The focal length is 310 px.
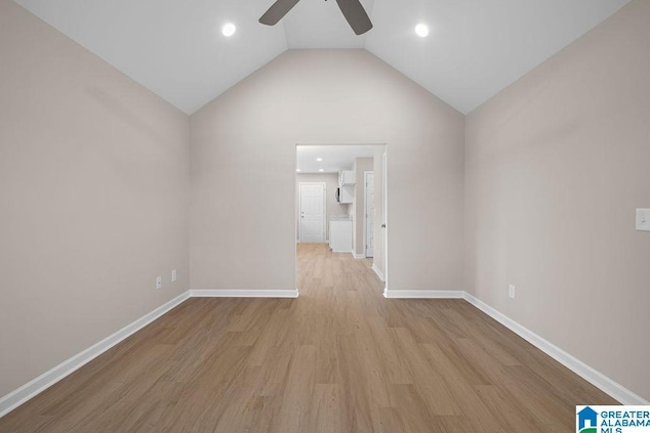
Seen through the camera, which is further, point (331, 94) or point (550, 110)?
point (331, 94)

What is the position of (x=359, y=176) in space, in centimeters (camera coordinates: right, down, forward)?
(84, -98, 764)

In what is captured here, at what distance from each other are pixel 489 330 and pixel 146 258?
3440 mm

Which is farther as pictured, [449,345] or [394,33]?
[394,33]

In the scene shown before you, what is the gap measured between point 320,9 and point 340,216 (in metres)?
6.87

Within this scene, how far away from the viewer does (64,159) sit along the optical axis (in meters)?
2.18

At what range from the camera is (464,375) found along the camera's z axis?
2168mm

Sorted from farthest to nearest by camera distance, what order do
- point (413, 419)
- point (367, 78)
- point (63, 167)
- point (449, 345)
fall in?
point (367, 78), point (449, 345), point (63, 167), point (413, 419)

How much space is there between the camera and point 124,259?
2.81 meters

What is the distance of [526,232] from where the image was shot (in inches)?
110

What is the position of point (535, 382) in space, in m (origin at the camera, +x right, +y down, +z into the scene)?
(1.40, 1.10, 2.07)

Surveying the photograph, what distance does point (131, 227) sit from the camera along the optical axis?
291 centimetres

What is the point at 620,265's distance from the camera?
1897 millimetres

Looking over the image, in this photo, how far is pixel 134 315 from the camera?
296cm

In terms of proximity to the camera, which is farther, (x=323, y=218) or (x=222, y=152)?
(x=323, y=218)

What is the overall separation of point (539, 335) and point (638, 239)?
1177mm

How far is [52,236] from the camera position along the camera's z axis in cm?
209

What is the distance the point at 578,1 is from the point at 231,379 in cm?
338

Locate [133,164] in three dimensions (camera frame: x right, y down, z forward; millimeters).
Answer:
(-1804, -494, 2940)

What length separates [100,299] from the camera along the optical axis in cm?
253

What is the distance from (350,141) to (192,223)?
2310 mm

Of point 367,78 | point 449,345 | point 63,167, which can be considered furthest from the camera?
point 367,78

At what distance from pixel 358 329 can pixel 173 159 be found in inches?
111
